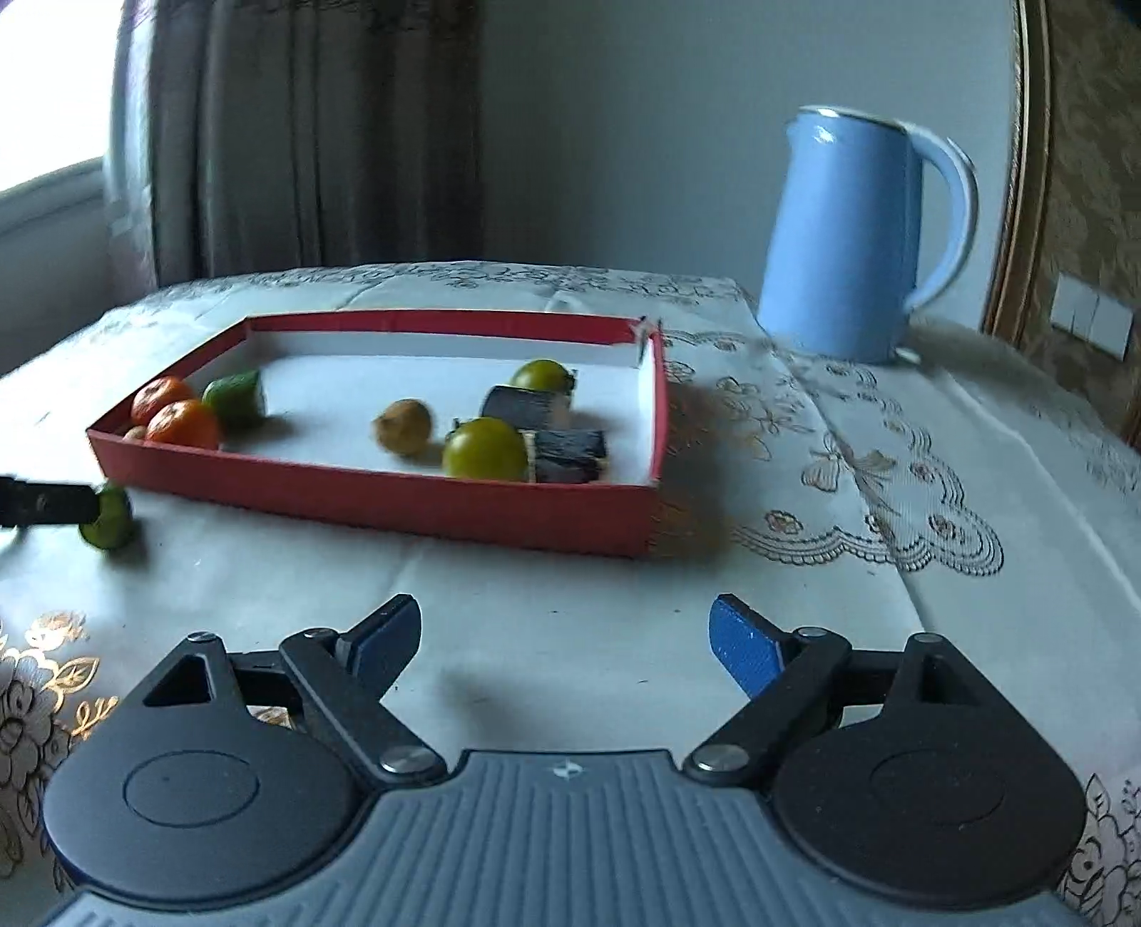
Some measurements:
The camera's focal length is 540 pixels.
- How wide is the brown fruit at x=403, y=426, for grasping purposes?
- Probably around 3.0 cm.
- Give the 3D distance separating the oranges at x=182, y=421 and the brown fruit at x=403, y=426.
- It comes to 12.1 cm.
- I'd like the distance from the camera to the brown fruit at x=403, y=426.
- Roughly 25.1 cm.
